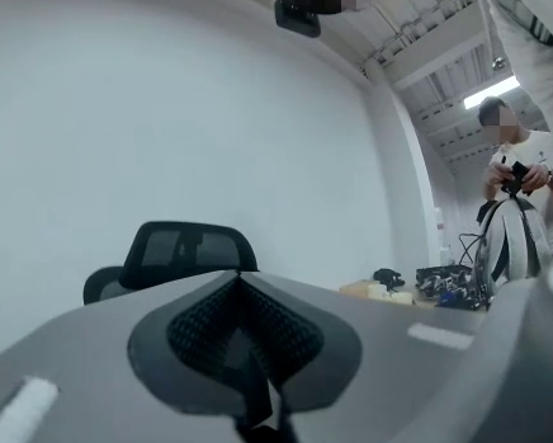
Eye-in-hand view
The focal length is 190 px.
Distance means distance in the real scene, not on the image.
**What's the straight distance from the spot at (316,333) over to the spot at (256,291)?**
4.1 centimeters

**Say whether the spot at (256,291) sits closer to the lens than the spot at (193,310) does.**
no

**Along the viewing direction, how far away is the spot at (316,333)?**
6.8 centimeters

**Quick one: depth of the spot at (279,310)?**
8.6 centimeters

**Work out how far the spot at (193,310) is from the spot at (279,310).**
3.7 centimeters

